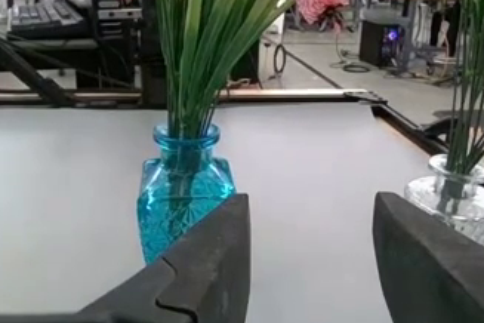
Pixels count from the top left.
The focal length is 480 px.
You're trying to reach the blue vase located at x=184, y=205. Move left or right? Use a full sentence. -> The side of the gripper that the blue vase located at x=184, y=205 is on is the left.
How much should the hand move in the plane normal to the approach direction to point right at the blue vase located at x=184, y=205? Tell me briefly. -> You'd move 6.6 centimeters to the left and 10.2 centimeters down.
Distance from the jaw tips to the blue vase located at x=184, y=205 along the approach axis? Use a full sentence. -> The gripper's remaining advance to be level with the blue vase located at x=184, y=205 is 18.8 centimeters.
